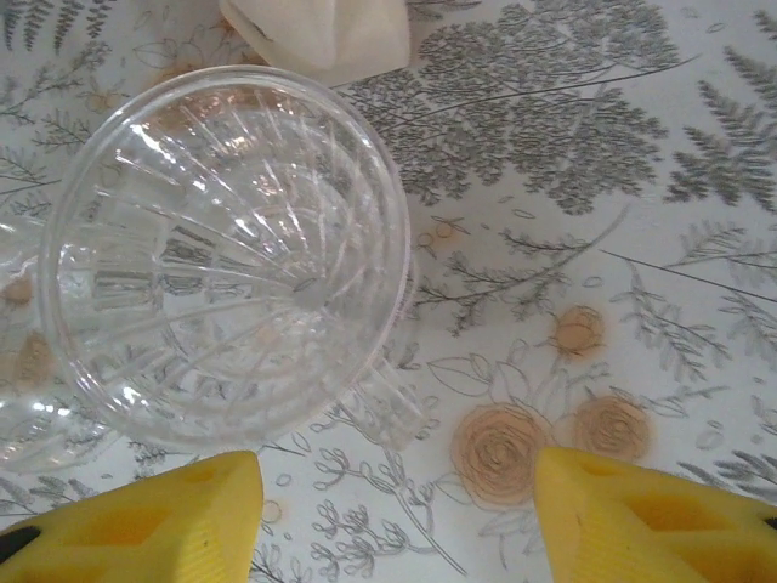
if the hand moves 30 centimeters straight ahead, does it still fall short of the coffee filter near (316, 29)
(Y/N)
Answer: N.
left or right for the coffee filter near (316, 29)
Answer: left
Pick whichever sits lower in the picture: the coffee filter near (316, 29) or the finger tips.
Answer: The finger tips.
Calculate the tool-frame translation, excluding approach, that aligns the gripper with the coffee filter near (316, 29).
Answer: Left 3.0 centimeters / up 8.7 centimeters.
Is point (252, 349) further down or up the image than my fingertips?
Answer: Up.
